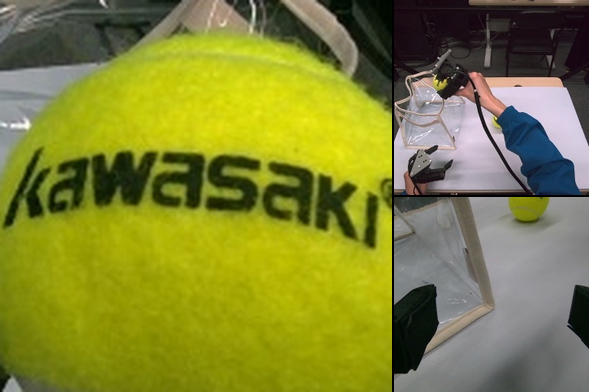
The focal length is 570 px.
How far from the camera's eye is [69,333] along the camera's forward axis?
0.205ft

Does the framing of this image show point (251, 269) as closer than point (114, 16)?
Yes

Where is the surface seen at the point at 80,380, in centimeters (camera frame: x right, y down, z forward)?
(-1.3, 2.1, 6.3)

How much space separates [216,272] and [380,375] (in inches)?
0.85

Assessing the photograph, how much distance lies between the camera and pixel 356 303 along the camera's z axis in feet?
0.200

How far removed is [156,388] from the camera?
0.197ft

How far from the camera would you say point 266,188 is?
6.1 cm

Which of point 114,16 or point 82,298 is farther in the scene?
point 114,16

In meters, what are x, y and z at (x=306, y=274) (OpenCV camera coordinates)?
(0.011, 0.008, 0.060)

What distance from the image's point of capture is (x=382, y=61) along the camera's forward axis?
1.617 m

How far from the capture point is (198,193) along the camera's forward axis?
0.199ft

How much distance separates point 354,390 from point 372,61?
1682mm

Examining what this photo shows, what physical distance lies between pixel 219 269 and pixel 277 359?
0.011 meters

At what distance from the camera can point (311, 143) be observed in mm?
65

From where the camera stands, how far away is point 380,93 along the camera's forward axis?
1.583m

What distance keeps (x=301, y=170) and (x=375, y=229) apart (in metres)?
0.010

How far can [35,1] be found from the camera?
0.226 metres

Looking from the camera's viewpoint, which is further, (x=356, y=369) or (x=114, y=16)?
(x=114, y=16)

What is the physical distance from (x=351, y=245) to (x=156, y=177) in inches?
0.86

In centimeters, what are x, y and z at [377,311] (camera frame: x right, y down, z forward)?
(1.9, 1.2, 6.2)

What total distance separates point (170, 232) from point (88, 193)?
11 millimetres
